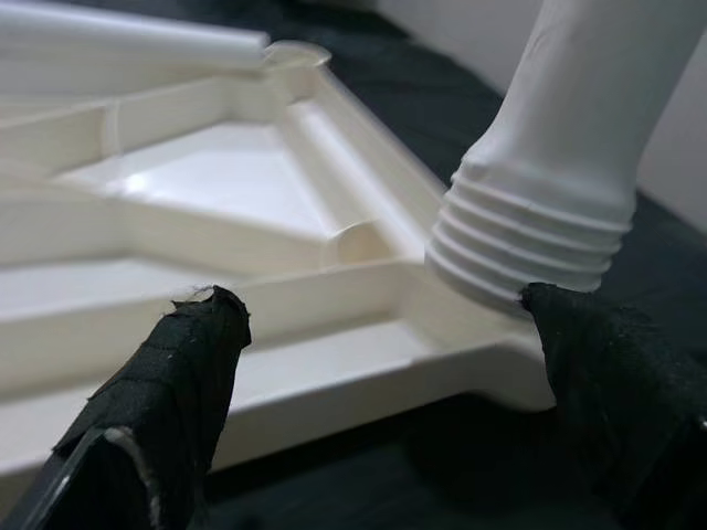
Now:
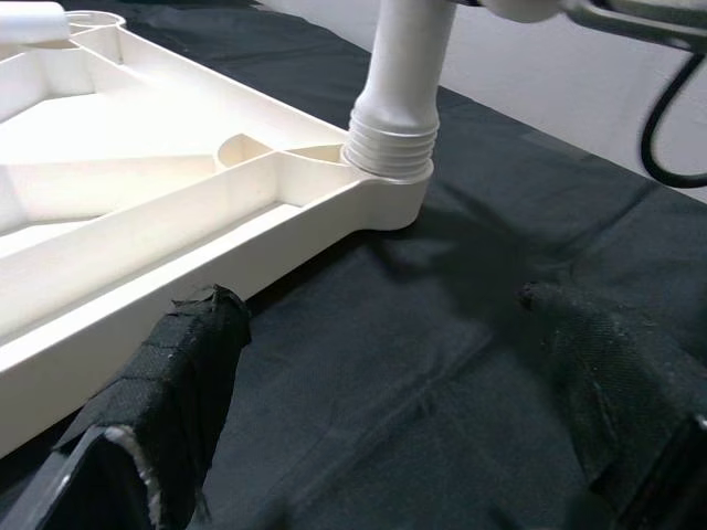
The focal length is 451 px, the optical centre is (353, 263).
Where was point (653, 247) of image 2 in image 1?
out of view
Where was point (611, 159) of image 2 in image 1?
out of view
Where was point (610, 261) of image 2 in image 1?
out of view
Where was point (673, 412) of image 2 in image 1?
on the gripper
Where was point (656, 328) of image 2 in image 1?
on the gripper
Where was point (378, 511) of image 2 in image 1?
out of view
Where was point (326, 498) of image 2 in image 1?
out of view
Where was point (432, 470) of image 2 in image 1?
out of view
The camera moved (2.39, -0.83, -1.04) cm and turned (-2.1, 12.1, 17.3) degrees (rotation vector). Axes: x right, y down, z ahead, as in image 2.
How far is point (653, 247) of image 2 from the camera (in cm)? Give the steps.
Same point in image 1: out of view, so can't triangulate
Depth ≈ 31.6 cm
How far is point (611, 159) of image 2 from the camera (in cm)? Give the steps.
Same point in image 1: out of view, so can't triangulate
Depth ≈ 46.4 cm
